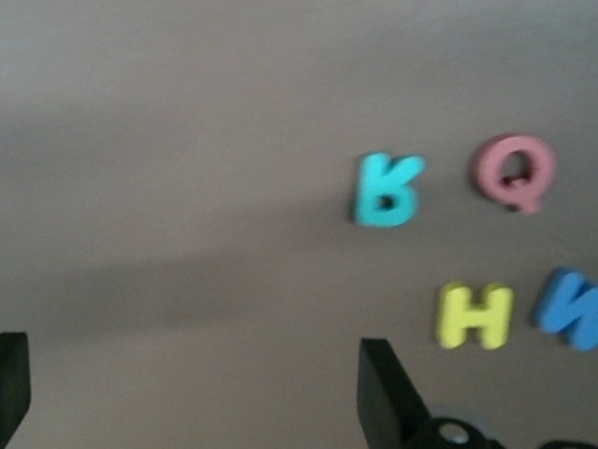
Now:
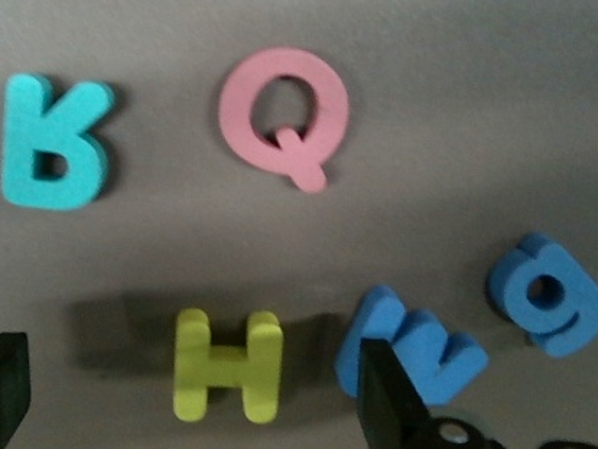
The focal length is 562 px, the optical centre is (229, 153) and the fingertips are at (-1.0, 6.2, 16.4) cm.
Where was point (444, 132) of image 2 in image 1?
out of view
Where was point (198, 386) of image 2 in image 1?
[457, 327]
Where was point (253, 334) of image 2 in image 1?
[492, 295]
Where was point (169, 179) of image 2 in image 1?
[447, 207]
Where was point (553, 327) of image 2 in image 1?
out of view
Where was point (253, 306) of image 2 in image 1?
[493, 278]
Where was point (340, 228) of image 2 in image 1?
[543, 233]
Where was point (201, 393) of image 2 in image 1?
[459, 331]
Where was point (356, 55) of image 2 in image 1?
[558, 138]
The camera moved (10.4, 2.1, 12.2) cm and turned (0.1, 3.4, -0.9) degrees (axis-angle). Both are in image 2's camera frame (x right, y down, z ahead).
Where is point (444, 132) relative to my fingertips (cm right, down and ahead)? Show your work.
In image 1: out of view, so can't triangulate
Depth ~ 15.0 cm
Right of the camera = (x - centre x) * depth / focal length = (444 - 229) * 15.0 / 562 = 5.7 cm
Down from the camera = (y - centre y) * depth / focal length = (132 - 153) * 15.0 / 562 = -0.6 cm
From the fingertips = (right, down, depth) - fingertips = (5.7, -0.6, 15.0) - (-1.0, 6.2, 16.4) = (6.7, -6.8, -1.4) cm
If I closed now, would that point be between the fingertips? no
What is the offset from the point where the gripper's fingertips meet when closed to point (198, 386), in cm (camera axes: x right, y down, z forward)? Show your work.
In image 1: (457, 327)
Lens distortion: small
Without the rotation = (457, 327) rotated by (-0.1, -3.4, 0.9) degrees = (416, 328)
Shift in x = 416 - 198 = 218 px
Pixels from centre = 416 - 229 = 187 px
Depth = (focal length * move right - pixels from centre * move ahead) / shift = (562 * 10.4 - 187 * 12.2) / 218 = (5844.8 - 2281.4) / 218 = 3563.4 / 218 = 16.3 cm
Right of the camera = (x - centre x) * depth / focal length = (198 - 229) * 16.3 / 562 = -0.9 cm
Down from the camera = (y - centre y) * depth / focal length = (386 - 153) * 16.3 / 562 = 6.8 cm
From the fingertips = (right, down, depth) - fingertips = (-0.9, 6.8, 16.3) - (-1.0, 6.2, 16.4) = (0.1, 0.6, -0.1) cm
If I closed now, would that point be between the fingertips? yes
